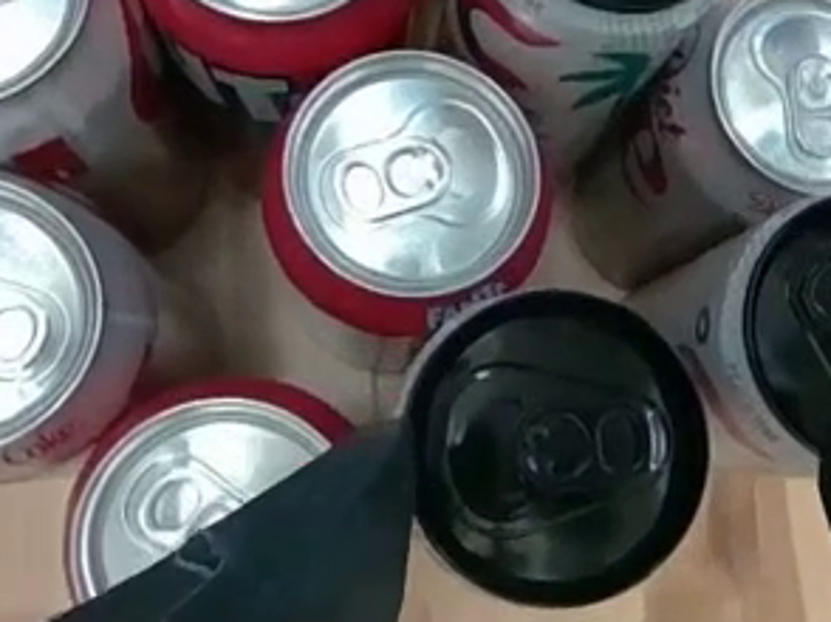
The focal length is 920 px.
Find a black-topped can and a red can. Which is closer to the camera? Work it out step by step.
Black-topped can: pixel (561, 442), depth ~ 16.4 cm
Red can: pixel (411, 188), depth ~ 20.0 cm
Compare the depths: 16.4 < 20.0
Closer: black-topped can
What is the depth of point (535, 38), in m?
0.190
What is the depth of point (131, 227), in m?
0.262
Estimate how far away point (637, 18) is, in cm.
18.0
